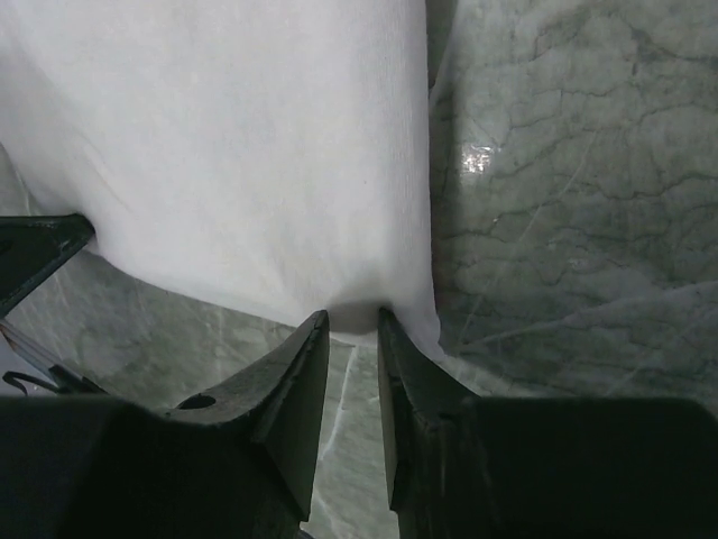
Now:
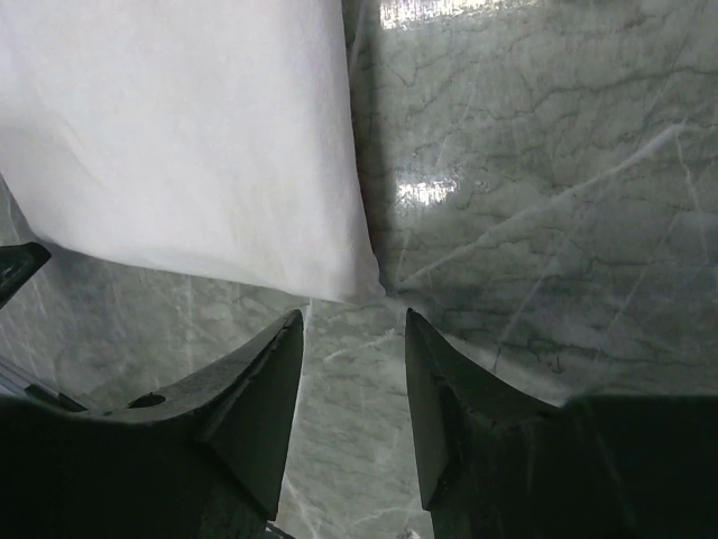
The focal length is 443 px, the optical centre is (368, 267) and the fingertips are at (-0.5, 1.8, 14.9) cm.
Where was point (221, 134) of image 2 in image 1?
[271, 180]
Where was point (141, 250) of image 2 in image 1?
[172, 279]
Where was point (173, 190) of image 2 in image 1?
[209, 228]
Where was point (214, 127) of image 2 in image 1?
[263, 172]
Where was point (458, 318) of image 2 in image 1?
[528, 389]
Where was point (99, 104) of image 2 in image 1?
[123, 128]
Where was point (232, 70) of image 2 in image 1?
[284, 114]
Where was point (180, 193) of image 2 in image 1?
[216, 232]
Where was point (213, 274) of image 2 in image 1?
[252, 313]
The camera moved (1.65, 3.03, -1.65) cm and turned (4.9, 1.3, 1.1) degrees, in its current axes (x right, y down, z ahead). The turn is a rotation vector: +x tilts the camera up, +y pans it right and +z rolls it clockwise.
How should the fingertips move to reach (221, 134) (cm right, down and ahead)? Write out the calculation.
Match in image 1: (271, 180)
Lens distortion: small
With the camera's turn undone = (271, 180) rotated by (-4.9, -1.3, -1.1) degrees = (260, 220)
Parallax in y = 220 - 134 = 86 px
Pixels from centre = 220 - 267 = -47 px
Depth = (focal length * move down - pixels from centre * move ahead) / parallax = (443 * 3.03 - (-47) * (-1.65)) / 86 = (1342.29 - 77.55) / 86 = 1264.74 / 86 = 14.7 cm
Right of the camera = (x - centre x) * depth / focal length = (221 - 368) * 14.7 / 443 = -4.9 cm
Down from the camera = (y - centre y) * depth / focal length = (134 - 267) * 14.7 / 443 = -4.4 cm
From the fingertips = (right, down, depth) - fingertips = (-4.9, -4.4, 14.7) - (-0.5, 1.8, 14.9) = (-4.4, -6.2, -0.2) cm
Between the fingers? no
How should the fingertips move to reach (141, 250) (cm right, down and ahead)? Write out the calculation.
Match in image 1: (172, 279)
Lens distortion: small
With the camera's turn undone = (172, 279) rotated by (-4.9, -1.3, -1.1) degrees = (159, 321)
Parallax in y = 321 - 250 = 71 px
Pixels from centre = 321 - 267 = 54 px
Depth = (focal length * move down - pixels from centre * move ahead) / parallax = (443 * 3.03 - 54 * (-1.65)) / 71 = (1342.29 - (-89.1)) / 71 = 1431.39 / 71 = 20.2 cm
Right of the camera = (x - centre x) * depth / focal length = (141 - 368) * 20.2 / 443 = -10.4 cm
Down from the camera = (y - centre y) * depth / focal length = (250 - 267) * 20.2 / 443 = -0.8 cm
From the fingertips = (right, down, depth) - fingertips = (-10.4, -0.8, 20.2) - (-0.5, 1.8, 14.9) = (-9.9, -2.6, 5.3) cm
Between the fingers? no
